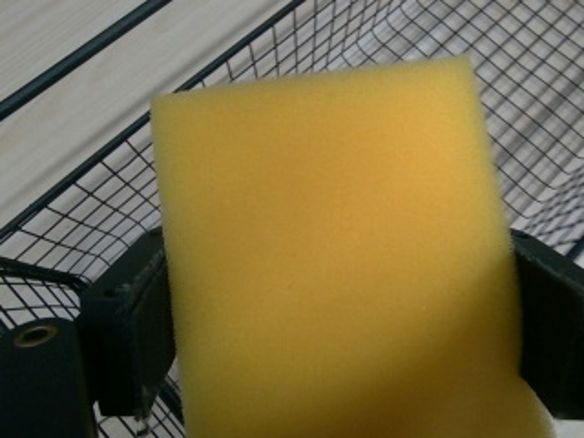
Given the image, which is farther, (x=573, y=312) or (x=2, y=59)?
(x=2, y=59)

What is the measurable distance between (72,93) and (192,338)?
0.729 feet

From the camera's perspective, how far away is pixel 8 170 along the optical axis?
9.02 inches

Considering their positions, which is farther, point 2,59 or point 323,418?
point 2,59

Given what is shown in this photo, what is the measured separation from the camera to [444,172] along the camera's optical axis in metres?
0.080

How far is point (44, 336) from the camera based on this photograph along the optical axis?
6.5 cm

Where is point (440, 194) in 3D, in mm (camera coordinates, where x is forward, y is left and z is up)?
(79, -30, 5)

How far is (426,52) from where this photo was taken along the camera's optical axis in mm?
247

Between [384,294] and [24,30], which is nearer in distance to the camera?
[384,294]

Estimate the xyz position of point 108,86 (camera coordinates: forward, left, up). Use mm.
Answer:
(241, 111, 80)

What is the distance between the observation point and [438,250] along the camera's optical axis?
7.8 centimetres

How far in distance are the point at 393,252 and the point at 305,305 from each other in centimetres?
2.0

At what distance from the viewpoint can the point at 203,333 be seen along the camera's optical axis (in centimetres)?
7.6

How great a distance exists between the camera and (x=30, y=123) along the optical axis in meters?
0.236

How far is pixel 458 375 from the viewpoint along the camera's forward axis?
0.077 meters

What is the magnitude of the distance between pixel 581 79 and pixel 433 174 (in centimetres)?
23.6

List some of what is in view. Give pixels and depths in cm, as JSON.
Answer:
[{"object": "sponge", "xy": [331, 247], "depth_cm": 7.7}]

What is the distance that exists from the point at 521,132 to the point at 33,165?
11.31 inches
